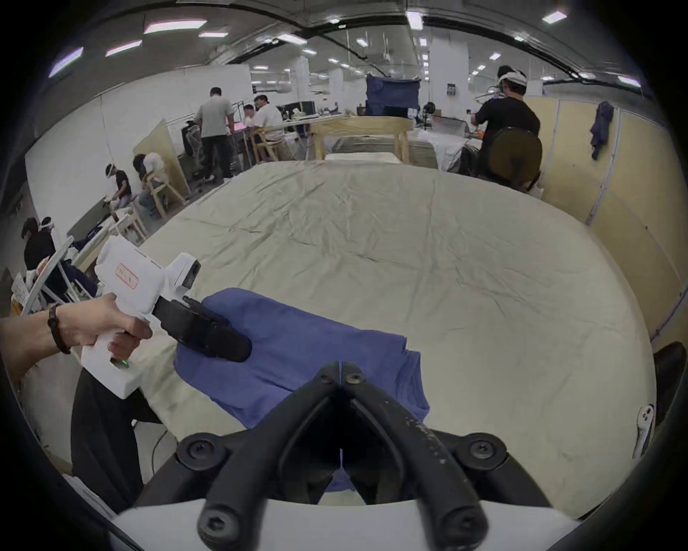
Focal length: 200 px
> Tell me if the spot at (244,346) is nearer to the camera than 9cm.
no
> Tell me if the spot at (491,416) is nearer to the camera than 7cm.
no
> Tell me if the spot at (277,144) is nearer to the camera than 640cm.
yes
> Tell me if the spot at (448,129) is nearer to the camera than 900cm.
yes
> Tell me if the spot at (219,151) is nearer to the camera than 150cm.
no
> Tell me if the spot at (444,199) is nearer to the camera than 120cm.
yes
